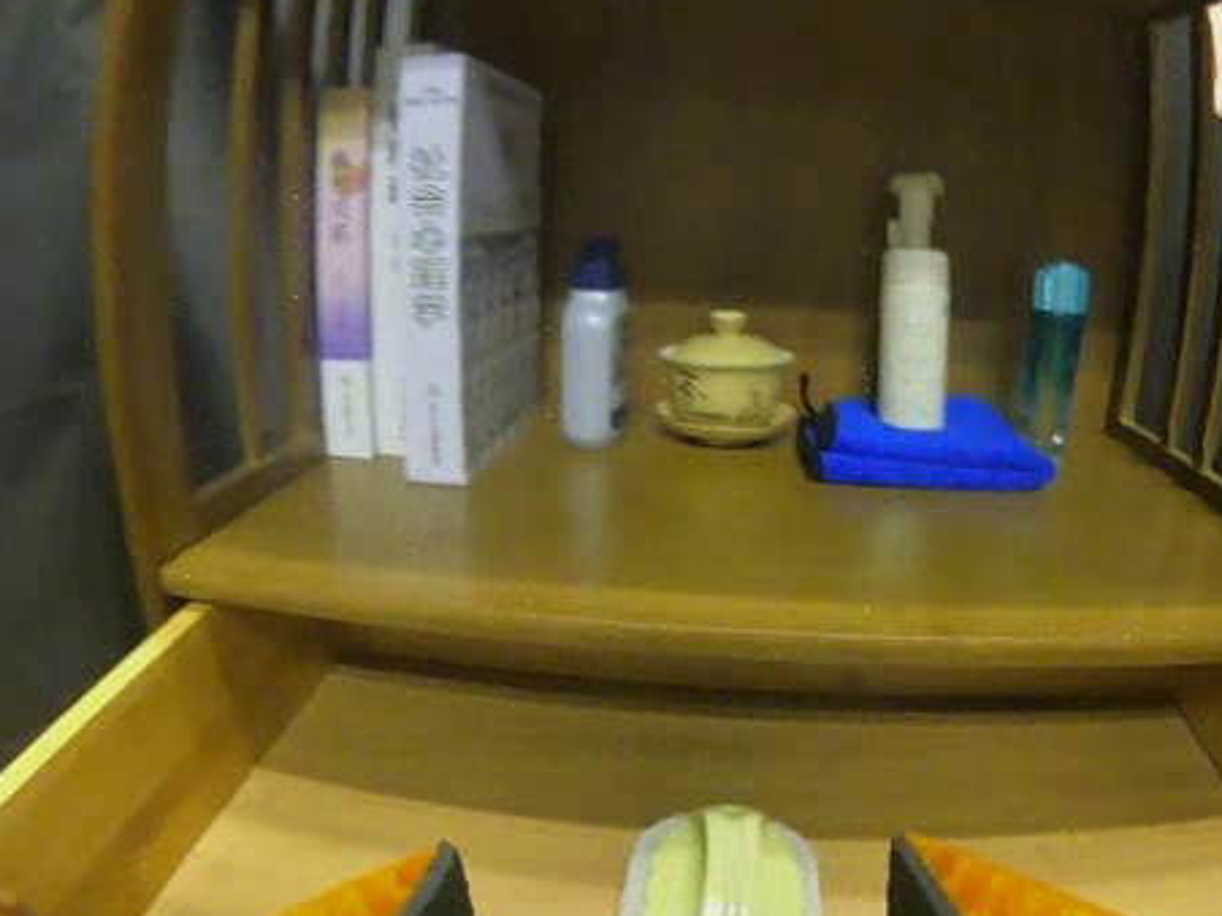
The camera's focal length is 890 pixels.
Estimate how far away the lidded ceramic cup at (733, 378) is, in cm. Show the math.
True size ≈ 8.2 cm
Edges: (658, 375), (794, 382)
Size in the image = √((794 − 658)² + (382 − 375)²) = 136 px
Distance from the camera = focal length × true size ÷ size in the image = 890 × 8.2 ÷ 136 = 53.7 cm
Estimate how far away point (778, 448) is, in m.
0.545
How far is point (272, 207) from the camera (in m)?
0.406
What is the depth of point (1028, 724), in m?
0.432
